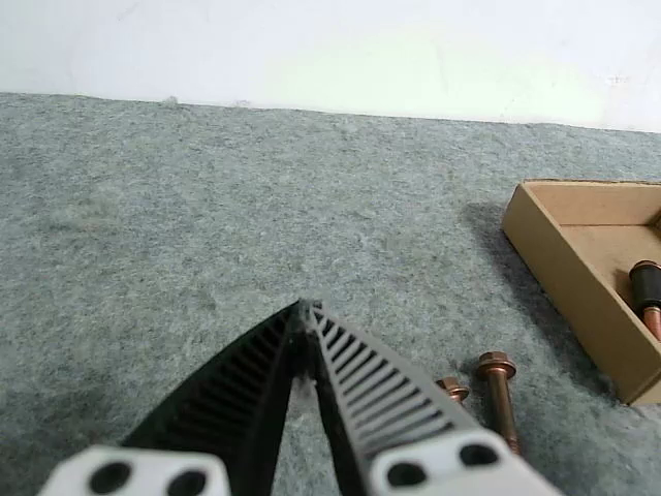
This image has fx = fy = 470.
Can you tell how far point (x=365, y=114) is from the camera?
47.0cm
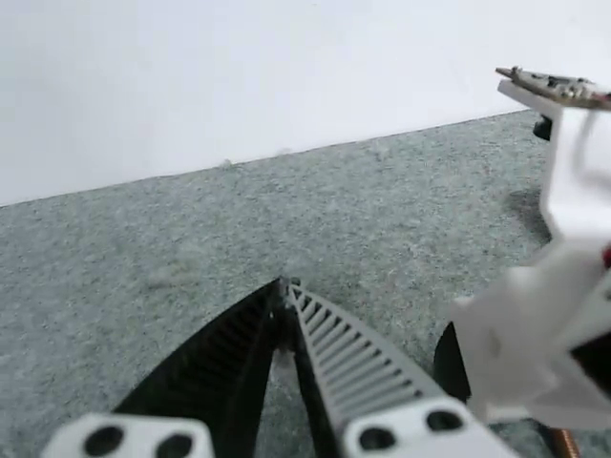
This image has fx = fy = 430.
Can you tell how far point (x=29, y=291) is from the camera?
34.2cm
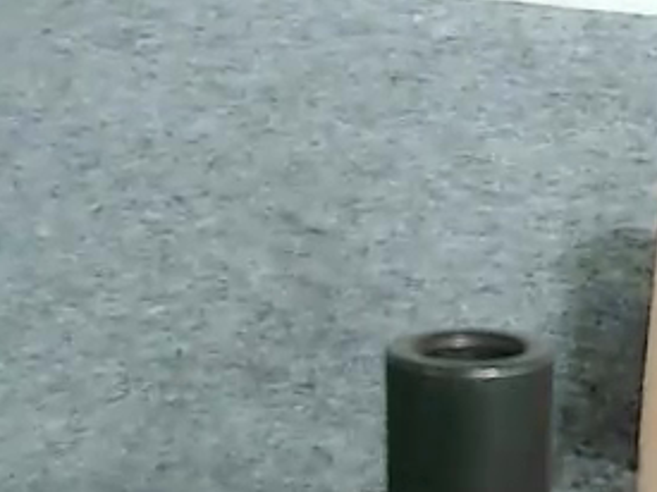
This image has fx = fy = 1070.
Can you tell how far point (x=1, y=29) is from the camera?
44.9cm
